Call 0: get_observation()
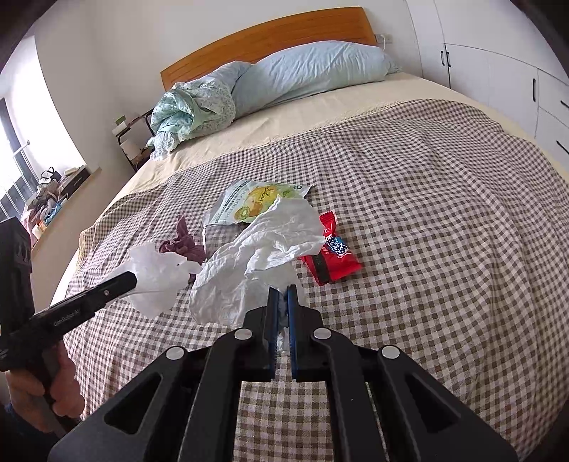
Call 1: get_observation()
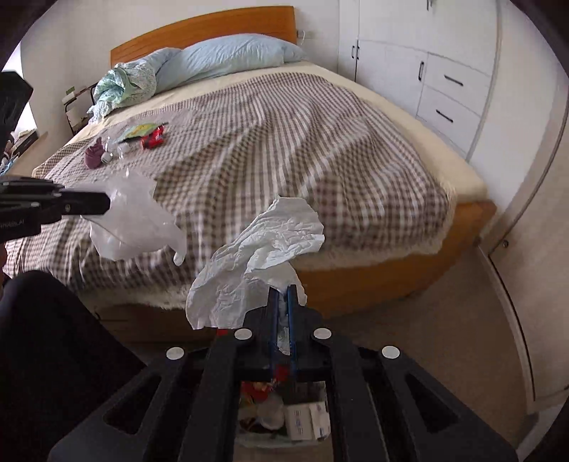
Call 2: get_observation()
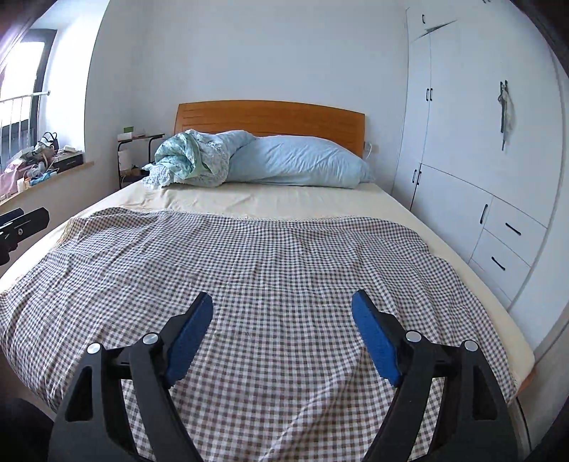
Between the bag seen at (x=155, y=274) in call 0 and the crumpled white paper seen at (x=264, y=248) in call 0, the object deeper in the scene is the bag.
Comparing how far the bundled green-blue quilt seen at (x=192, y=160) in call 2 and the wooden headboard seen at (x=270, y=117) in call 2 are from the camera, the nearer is the bundled green-blue quilt.
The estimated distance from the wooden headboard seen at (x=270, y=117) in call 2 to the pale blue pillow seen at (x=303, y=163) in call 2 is 792 millimetres.
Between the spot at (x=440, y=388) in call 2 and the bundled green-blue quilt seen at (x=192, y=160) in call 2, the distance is 1240 millimetres.
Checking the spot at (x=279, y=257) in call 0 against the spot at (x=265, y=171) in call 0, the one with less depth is the spot at (x=279, y=257) in call 0.
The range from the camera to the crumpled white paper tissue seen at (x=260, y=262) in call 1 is 117 millimetres.
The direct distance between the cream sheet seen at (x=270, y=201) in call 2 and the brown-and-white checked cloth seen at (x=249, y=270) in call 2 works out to 542 millimetres.
